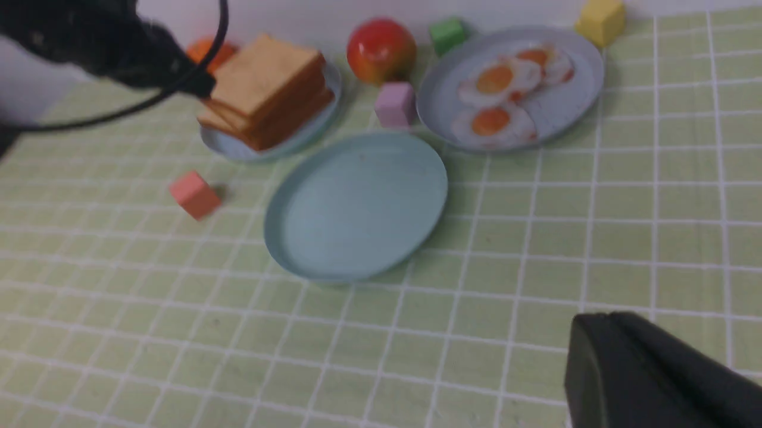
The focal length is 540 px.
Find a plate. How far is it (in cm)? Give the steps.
Position in the image: (355, 207)
Endpoints: (270, 252), (443, 165)
Span in pixels = √((443 - 270)² + (252 - 165)²) = 194 px
Actual span ≈ 18.8 cm
Distance = focal length × actual span / span in pixels = 540 × 18.8 / 194 = 52.3 cm
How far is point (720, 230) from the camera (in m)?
0.403
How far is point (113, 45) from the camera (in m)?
0.341
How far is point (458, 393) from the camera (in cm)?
39.8
